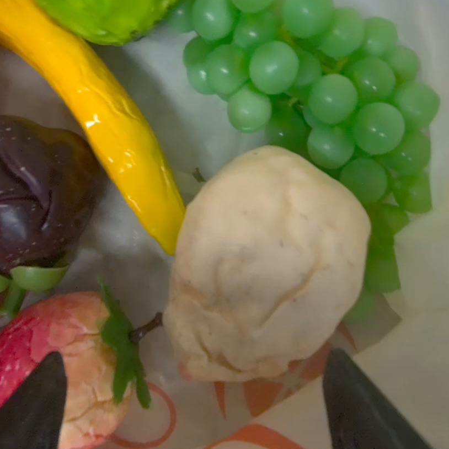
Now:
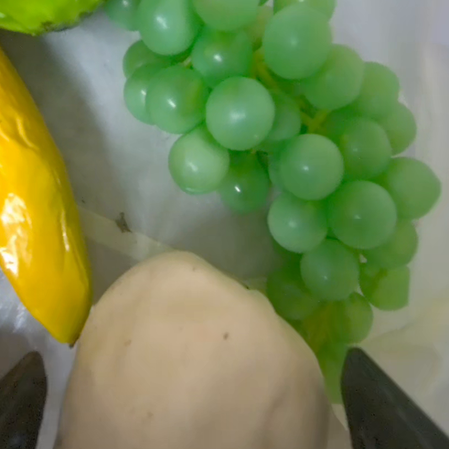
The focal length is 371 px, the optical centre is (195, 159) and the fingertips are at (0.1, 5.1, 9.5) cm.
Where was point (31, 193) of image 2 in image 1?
[139, 148]
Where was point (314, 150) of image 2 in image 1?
[333, 84]
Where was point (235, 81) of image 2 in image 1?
[267, 45]
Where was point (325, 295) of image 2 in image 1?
[362, 200]
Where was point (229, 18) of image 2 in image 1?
[256, 3]
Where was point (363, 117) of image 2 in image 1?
[369, 57]
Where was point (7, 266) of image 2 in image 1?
[130, 200]
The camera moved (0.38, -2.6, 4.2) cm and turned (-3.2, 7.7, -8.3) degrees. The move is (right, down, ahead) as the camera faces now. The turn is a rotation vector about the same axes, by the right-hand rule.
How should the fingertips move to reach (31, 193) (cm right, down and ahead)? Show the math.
Same point in image 1: (139, 148)
Lens distortion: small
Corrected for the turn = (139, 148) rotated by (3.2, -7.7, 8.3) degrees = (90, 115)
Disparity in y = 115 - 193 = -78 px
Pixels from centre = 115 - 159 = -44 px
Depth = (focal length · move down - pixels from centre · move ahead) / disparity = (371 · (-2.6) - (-44) · 4.2) / (-78) = (-964.6 - (-184.8)) / (-78) = -779.8 / (-78) = 10.0 cm
Right of the camera = (x - centre x) · depth / focal length = (31 - 195) · 10.0 / 371 = -4.4 cm
Down from the camera = (y - centre y) · depth / focal length = (193 - 159) · 10.0 / 371 = 0.9 cm
Offset = (right, down, depth) - fingertips = (-4.4, 0.9, 10.0) - (0.1, 5.1, 9.5) = (-4.5, -4.2, 0.5) cm
Between the fingers? no
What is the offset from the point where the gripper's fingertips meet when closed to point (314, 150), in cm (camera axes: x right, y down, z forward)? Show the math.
Same point in image 1: (333, 84)
Lens distortion: small, but non-square pixels can throw off triangulation
Estimated depth ≈ 10.0 cm
Right of the camera = (x - centre x) · depth / focal length = (314 - 195) · 10.0 / 371 = 3.2 cm
Down from the camera = (y - centre y) · depth / focal length = (150 - 159) · 10.0 / 371 = -0.2 cm
Offset = (right, down, depth) - fingertips = (3.2, -0.2, 10.0) - (0.1, 5.1, 9.5) = (3.1, -5.3, 0.5) cm
Between the fingers? no
